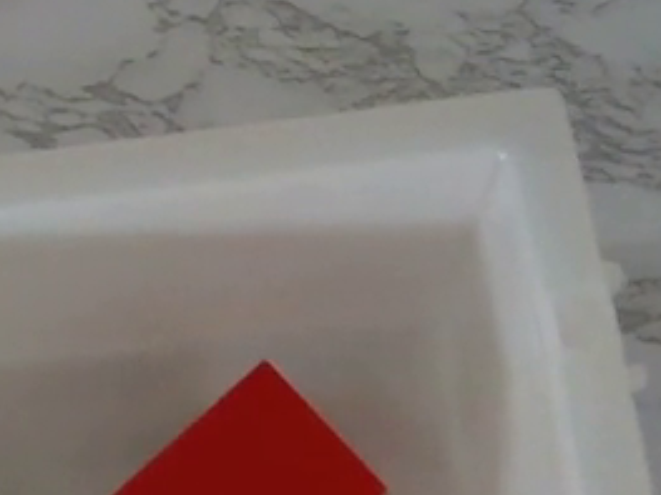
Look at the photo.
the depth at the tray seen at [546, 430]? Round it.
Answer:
~14 centimeters
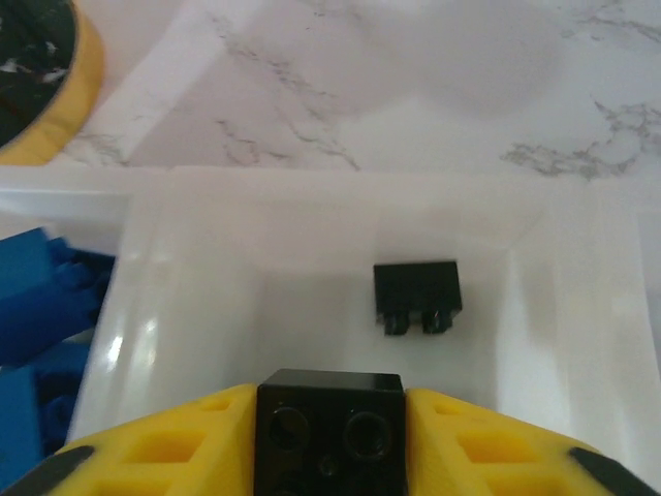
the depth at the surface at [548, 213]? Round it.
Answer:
~11 centimeters
